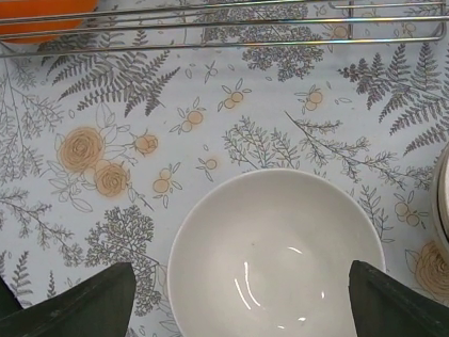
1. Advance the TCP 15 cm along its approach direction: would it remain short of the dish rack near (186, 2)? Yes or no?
Yes
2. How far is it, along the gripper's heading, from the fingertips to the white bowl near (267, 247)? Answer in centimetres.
Looks like 8.9 cm.
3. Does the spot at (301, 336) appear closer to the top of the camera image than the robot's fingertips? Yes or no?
No.
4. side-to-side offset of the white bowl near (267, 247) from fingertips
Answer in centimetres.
Around 1.6 cm right.
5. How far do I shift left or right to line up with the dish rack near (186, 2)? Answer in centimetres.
Roughly 5.1 cm left.
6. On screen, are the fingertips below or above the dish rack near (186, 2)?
The fingertips appear below the dish rack near (186, 2) in the shot.
